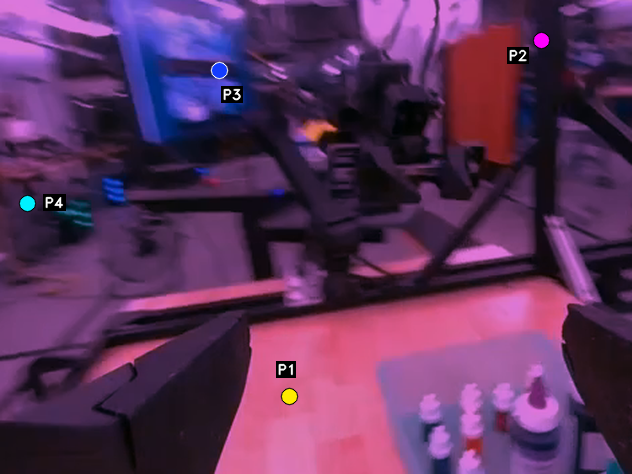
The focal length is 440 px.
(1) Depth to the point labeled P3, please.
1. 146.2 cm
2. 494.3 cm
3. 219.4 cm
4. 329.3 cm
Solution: 1. 146.2 cm
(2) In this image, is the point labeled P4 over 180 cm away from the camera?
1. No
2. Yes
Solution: 2. Yes
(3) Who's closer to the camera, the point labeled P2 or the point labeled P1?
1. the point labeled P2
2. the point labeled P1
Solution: 2. the point labeled P1
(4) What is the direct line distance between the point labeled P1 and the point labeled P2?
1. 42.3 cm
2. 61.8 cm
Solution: 2. 61.8 cm
